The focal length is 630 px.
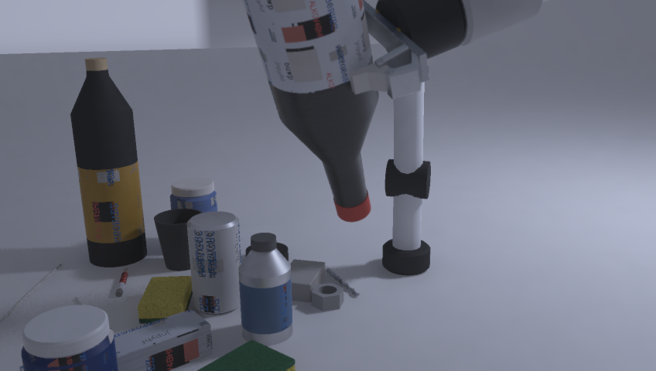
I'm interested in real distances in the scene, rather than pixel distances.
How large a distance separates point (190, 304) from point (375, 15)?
529mm

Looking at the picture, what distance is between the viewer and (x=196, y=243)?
788 millimetres

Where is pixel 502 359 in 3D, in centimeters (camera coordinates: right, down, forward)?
(19.6, 19.6, 70.8)

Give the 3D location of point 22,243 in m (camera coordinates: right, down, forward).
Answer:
(-0.516, 0.097, 1.064)

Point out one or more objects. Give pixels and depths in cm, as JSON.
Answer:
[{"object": "jar", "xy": [70, 341], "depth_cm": 52.8}, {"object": "can", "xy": [214, 261], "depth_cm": 79.0}, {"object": "bottle", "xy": [107, 170], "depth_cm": 92.1}]

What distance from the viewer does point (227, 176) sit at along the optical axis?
1.444m

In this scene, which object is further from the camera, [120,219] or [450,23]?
[120,219]

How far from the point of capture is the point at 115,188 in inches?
36.72

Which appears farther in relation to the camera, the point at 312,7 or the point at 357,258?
the point at 357,258

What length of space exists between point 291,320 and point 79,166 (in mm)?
414

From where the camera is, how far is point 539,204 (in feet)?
4.027

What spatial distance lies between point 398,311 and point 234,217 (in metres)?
0.245

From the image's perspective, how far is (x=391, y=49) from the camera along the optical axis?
0.448m

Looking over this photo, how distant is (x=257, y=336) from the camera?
29.14 inches

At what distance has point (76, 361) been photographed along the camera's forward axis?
53.2 centimetres

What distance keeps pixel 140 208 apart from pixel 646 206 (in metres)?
0.931

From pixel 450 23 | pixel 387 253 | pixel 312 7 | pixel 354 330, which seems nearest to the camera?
pixel 312 7

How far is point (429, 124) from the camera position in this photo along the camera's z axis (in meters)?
2.003
